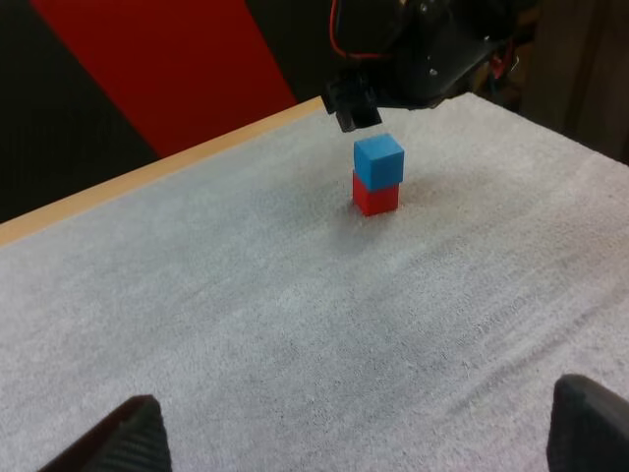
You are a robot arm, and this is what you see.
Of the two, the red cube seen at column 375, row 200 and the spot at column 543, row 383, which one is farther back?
The red cube seen at column 375, row 200 is further away.
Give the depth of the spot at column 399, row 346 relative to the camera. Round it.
52 cm or so.
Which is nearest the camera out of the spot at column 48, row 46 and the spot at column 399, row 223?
It's the spot at column 399, row 223.
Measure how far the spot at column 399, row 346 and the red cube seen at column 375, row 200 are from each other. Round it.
They're about 18 cm apart.
